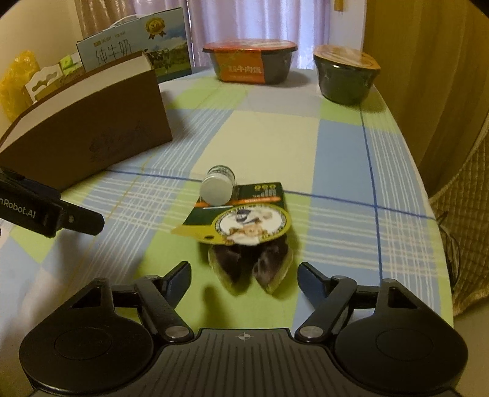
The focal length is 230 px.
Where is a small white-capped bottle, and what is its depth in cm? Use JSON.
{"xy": [218, 185], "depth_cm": 21.5}
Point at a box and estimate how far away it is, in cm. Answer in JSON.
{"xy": [158, 33], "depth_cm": 40.4}
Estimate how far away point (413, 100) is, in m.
0.47
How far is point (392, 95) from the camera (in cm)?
48.4
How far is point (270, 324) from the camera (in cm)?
16.3
